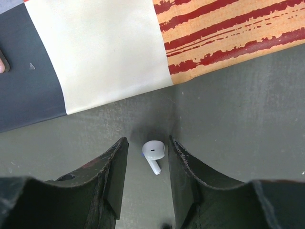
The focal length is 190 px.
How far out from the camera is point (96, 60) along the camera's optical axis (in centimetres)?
14.0

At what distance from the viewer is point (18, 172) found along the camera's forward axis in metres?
0.19

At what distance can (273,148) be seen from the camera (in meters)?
0.14

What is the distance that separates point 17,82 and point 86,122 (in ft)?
0.23

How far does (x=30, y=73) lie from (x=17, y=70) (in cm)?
1.2

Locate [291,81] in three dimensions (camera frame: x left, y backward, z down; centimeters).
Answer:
(-9.2, -12.3, -2.3)

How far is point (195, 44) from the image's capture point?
11.9 centimetres

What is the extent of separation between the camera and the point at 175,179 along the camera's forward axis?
0.10 metres

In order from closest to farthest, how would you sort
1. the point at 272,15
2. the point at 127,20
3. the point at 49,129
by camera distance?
1. the point at 272,15
2. the point at 127,20
3. the point at 49,129

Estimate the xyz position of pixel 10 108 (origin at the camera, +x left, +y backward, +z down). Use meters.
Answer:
(0.130, -0.169, -0.007)

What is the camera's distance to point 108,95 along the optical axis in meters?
0.14

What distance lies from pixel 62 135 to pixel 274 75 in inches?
6.95

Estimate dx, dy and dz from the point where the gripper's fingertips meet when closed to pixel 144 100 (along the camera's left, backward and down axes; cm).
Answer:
(0.3, 0.3, -3.3)

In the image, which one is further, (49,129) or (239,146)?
(49,129)

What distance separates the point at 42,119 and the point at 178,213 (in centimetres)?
13.9

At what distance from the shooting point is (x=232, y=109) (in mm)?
135

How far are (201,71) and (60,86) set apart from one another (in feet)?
0.37

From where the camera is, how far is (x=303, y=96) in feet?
0.41

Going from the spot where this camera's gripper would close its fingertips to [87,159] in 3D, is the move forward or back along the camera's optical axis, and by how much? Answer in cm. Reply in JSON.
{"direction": "forward", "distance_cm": 2.3}

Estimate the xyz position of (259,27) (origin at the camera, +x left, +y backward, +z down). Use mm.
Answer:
(-62, -107, -51)

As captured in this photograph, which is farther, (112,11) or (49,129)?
(49,129)

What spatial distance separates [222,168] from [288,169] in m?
0.05

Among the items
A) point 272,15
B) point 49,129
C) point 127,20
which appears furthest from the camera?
point 49,129

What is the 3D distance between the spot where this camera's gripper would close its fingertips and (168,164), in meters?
0.03

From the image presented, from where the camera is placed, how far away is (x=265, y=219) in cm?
3.0

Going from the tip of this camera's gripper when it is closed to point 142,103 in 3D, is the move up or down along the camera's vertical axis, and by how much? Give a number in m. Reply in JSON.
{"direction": "up", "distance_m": 0.030}

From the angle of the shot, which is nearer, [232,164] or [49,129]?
[232,164]
